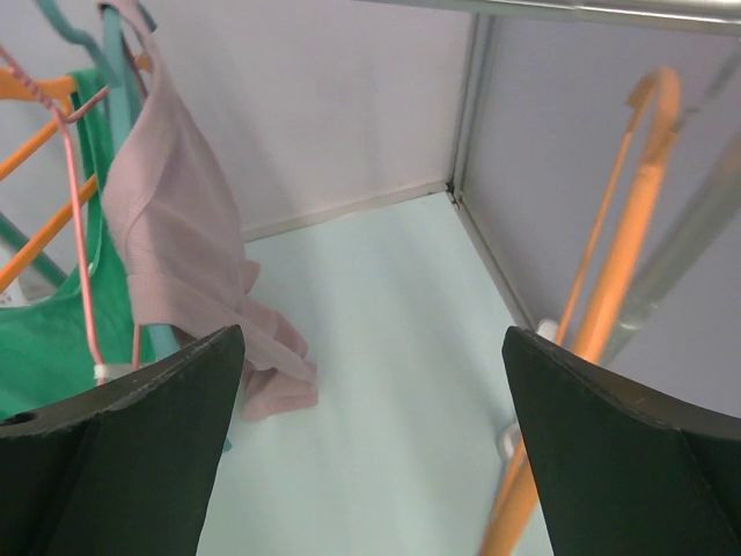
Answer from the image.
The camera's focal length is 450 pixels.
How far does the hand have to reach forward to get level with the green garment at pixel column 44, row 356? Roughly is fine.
about 9 cm
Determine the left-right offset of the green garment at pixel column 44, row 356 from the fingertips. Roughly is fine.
26 cm to the left
